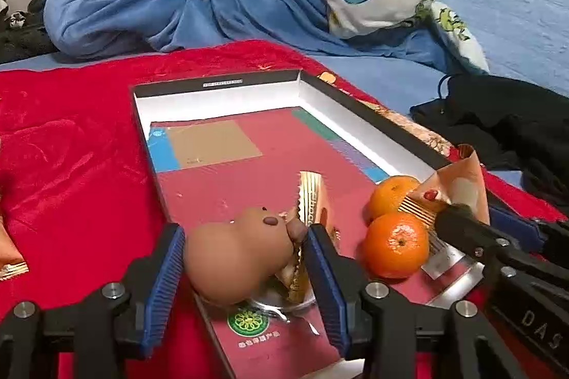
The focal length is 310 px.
What depth does the camera see the brown squishy animal toy at x=226, y=258 at? 4.1 inches
What's your best estimate of how long the brown squishy animal toy at x=226, y=258 is? 1.6 inches
the tangerine at x=397, y=246 or the red cloth at x=81, y=207 nearer to camera The tangerine
